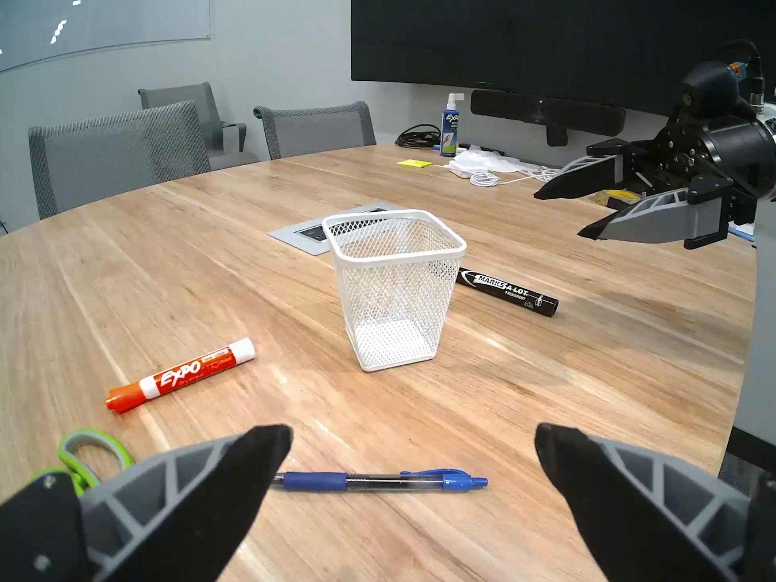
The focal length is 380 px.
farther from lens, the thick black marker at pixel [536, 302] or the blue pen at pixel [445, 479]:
The thick black marker
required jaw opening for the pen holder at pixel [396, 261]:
8.9 centimeters
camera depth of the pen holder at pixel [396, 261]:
26.0 centimeters
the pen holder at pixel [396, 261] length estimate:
13.5 centimeters
